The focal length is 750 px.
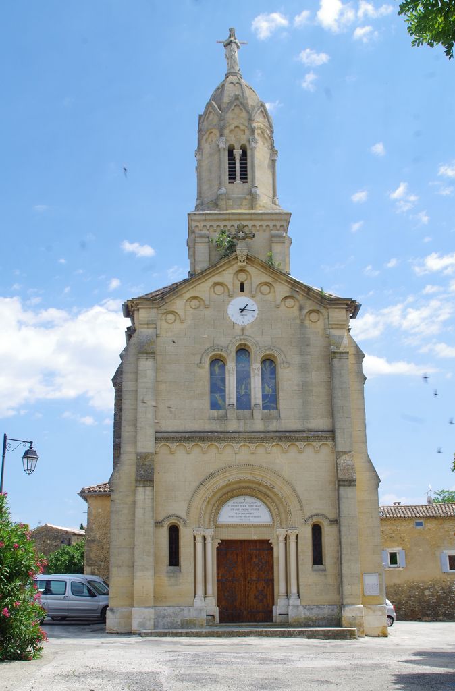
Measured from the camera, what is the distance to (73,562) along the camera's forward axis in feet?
117

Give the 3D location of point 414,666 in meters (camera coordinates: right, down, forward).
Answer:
(3.57, 6.13, 14.28)

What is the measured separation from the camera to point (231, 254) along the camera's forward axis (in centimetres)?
2519

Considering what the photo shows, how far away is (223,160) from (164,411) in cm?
1137

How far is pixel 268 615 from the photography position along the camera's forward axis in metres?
22.5

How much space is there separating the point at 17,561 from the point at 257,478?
10.1 m

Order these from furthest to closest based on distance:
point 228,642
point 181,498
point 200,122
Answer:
point 200,122, point 181,498, point 228,642

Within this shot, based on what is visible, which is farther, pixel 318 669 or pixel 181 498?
pixel 181 498

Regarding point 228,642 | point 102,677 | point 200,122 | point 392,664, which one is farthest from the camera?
point 200,122

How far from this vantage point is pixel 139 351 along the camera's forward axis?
23859 millimetres

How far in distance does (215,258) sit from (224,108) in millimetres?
6482

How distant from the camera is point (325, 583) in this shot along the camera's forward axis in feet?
73.3

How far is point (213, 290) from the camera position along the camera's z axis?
82.3 ft

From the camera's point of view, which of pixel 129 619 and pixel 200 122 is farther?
pixel 200 122

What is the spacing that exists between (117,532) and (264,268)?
9.79 metres

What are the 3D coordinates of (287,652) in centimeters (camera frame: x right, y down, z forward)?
(131, 674, 1645)

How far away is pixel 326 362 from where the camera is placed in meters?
24.3

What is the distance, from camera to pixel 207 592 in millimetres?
22219

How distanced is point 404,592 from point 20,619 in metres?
23.6

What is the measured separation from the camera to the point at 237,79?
1254 inches

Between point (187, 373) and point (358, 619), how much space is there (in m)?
8.98

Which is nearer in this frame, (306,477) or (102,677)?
(102,677)

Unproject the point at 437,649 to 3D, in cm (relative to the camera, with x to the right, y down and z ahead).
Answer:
(506, 735, 1808)
